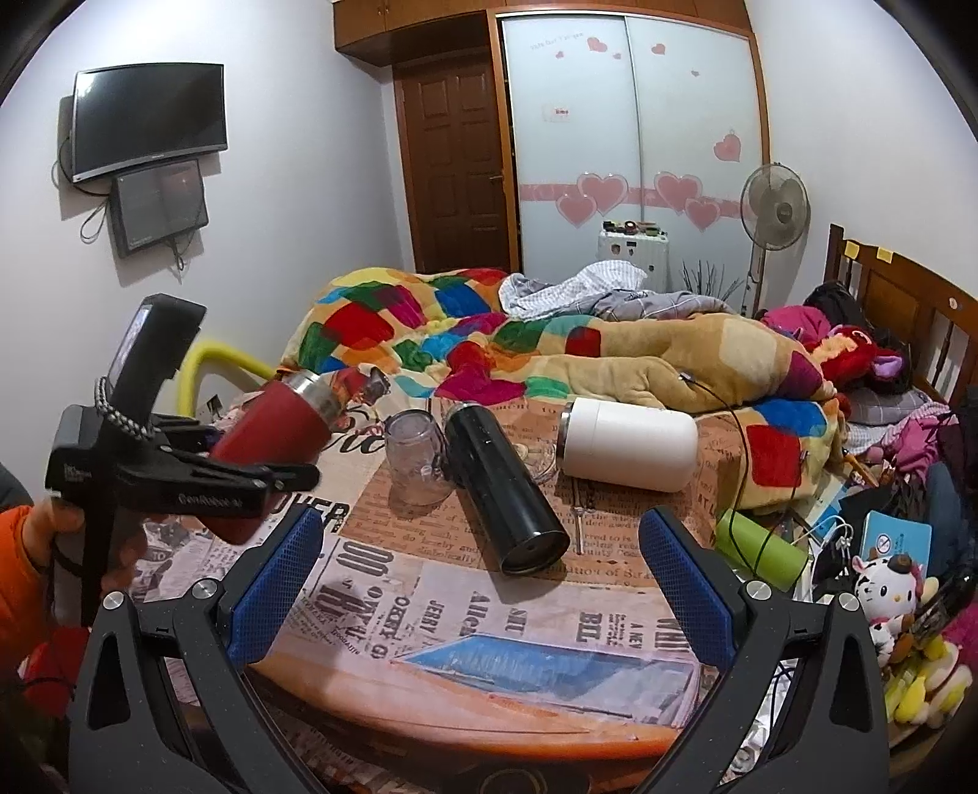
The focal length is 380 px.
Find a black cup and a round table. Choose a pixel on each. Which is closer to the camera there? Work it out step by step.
Black cup: at (504, 488), depth: about 32.6 cm
Round table: at (489, 721), depth: about 20.7 cm
Comparison: 20.7 < 32.6
Closer to the camera: round table
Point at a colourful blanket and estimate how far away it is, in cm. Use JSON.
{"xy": [489, 342], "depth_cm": 89.0}
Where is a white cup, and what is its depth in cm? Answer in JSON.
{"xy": [629, 443], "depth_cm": 33.8}
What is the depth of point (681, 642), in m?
0.23
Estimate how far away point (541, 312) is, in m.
0.96
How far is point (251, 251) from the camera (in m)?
1.41
